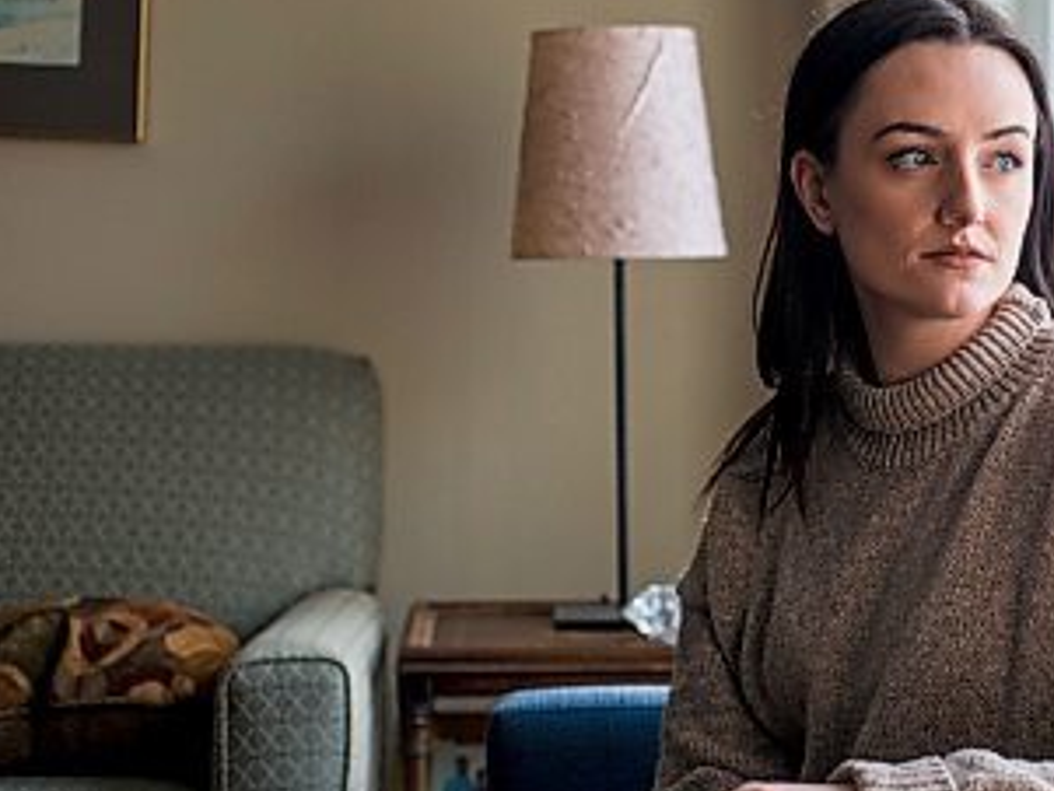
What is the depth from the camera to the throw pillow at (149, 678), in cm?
327.3
